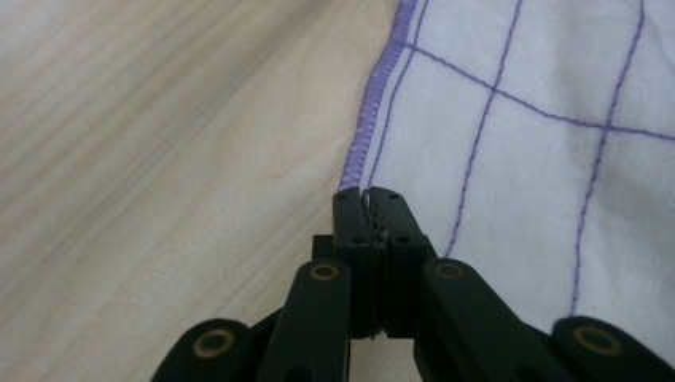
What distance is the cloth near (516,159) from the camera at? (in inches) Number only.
5.2
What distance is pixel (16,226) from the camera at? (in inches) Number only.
4.3
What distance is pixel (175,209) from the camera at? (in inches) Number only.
4.6
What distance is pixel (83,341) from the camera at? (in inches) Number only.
4.1
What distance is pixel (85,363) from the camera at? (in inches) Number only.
4.1
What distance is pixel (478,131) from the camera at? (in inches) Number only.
5.2
